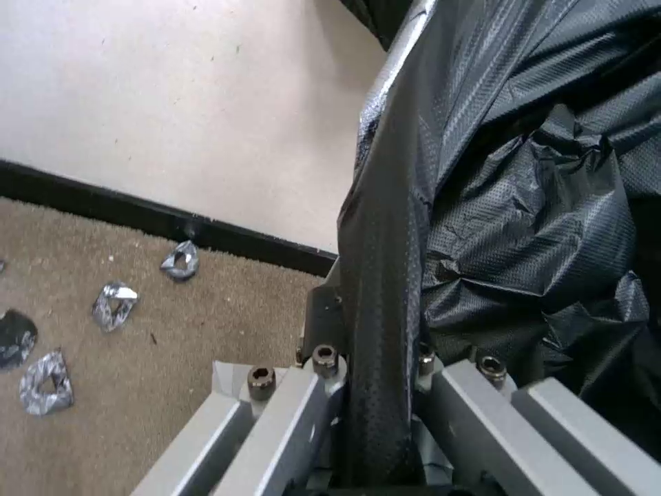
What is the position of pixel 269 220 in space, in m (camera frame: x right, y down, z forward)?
(-0.104, -0.040, 0.581)

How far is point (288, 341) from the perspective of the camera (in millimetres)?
593

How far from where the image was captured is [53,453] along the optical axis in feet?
1.27

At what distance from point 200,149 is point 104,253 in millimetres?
202

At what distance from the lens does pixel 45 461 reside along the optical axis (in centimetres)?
38.2

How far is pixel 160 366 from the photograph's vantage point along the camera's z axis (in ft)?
1.58

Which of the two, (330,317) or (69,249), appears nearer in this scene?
(330,317)

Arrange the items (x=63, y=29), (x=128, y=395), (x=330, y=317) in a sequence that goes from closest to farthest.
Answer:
(x=330, y=317) < (x=63, y=29) < (x=128, y=395)

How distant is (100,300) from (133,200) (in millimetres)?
122

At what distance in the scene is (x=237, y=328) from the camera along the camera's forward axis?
561 millimetres

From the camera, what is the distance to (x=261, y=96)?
43.4 cm

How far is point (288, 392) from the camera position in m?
0.09

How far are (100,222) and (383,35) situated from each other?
1.583 ft

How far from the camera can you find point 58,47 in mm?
371

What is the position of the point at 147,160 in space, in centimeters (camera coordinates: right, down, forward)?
(-26.2, -9.9, 47.9)

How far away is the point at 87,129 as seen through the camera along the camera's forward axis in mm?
438

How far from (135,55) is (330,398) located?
1.367 ft

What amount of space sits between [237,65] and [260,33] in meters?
0.04

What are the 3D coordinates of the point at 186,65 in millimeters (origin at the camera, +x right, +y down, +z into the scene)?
(-171, -167, 399)

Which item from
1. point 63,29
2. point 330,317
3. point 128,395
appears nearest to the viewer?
point 330,317

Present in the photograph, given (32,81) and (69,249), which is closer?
(32,81)

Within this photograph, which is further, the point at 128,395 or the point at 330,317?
the point at 128,395
